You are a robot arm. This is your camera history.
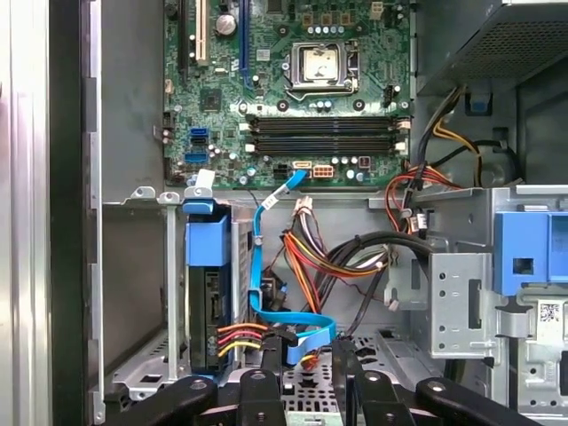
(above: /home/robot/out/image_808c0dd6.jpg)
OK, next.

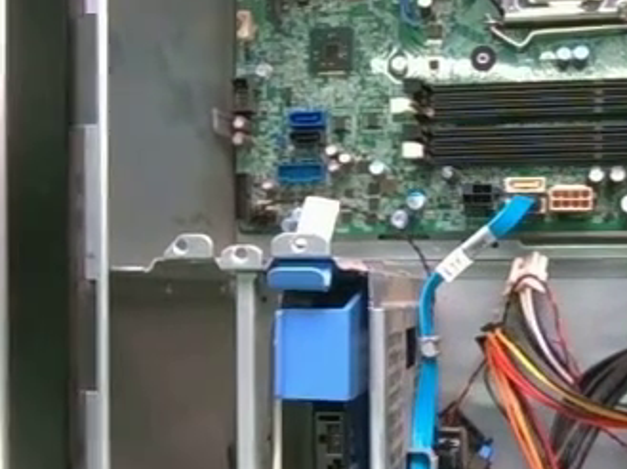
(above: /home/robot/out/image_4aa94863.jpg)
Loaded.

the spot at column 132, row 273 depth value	245 millimetres.
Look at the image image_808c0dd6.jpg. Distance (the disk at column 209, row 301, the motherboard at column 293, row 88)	231 millimetres.
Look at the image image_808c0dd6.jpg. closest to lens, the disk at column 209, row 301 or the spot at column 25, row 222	The disk at column 209, row 301.
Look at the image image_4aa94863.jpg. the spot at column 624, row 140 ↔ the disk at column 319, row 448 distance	207 millimetres.
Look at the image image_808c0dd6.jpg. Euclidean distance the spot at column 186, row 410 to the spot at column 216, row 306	126 millimetres.
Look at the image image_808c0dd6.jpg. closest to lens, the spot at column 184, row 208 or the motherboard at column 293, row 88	The spot at column 184, row 208.
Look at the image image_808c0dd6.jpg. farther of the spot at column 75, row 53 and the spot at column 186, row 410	The spot at column 75, row 53.
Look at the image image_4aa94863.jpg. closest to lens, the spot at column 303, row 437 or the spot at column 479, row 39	The spot at column 303, row 437.
